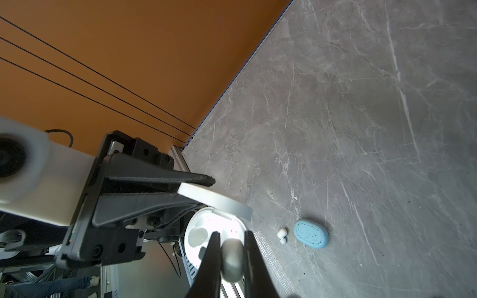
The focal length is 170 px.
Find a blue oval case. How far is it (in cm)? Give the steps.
Position in the image: (310, 233)
Endpoints: (306, 244), (315, 222)
Size in the image = sqrt((315 - 306)**2 + (244 - 222)**2) = 24 px
Physical size ~ 4.1 cm
Distance from the camera = focal length * physical size / size in the image = 170 * 4.1 / 24 = 29.0 cm
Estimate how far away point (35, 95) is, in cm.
40.7
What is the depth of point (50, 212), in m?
0.110
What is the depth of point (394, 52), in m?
0.339
